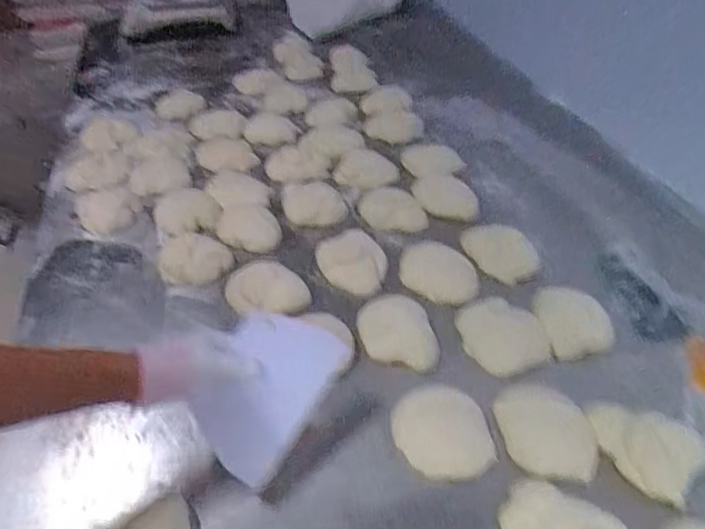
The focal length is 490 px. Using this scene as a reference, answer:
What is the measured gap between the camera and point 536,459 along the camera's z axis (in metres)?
0.581

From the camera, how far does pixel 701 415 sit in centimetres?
63.6

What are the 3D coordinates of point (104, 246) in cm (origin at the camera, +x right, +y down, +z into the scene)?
(-47.6, -3.4, 93.1)

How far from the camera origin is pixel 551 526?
520 mm

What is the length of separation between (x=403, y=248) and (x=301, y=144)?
1.352 feet

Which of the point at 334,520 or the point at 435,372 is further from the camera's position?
the point at 435,372

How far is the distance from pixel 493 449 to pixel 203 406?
1.148 ft

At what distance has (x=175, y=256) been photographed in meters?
0.888

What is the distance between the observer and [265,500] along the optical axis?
57.0 centimetres

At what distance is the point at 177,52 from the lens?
1692mm

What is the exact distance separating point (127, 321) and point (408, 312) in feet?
1.528

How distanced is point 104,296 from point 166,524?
0.438 m

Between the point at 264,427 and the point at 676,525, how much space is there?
46.2cm

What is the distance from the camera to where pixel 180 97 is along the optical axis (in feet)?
4.615

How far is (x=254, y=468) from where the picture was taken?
55.8 centimetres

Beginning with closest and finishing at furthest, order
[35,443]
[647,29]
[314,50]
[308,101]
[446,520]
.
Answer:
[446,520] < [35,443] < [647,29] < [308,101] < [314,50]

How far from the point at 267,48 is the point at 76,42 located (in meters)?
1.225

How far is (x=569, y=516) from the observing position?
523mm

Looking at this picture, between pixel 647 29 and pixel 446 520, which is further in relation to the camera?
pixel 647 29

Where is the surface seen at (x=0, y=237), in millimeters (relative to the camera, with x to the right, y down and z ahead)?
(-1603, -125, 2211)

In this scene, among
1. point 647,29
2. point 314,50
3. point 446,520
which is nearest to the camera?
point 446,520

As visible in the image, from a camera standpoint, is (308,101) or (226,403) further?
(308,101)

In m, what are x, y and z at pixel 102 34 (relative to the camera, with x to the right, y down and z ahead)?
(-1.071, -0.987, 2.082)
